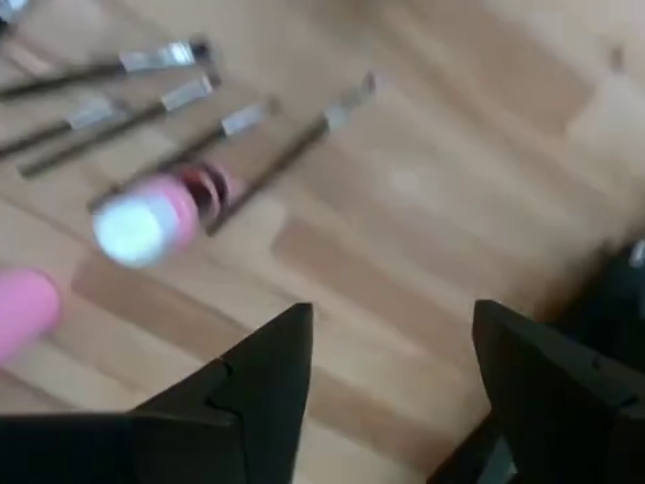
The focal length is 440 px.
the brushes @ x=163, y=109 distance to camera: 27.1 cm.
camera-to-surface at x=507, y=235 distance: 28.3 cm.
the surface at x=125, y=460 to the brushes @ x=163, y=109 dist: 26.6 cm.
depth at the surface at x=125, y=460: 3.7 cm.
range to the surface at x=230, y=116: 27.1 cm.
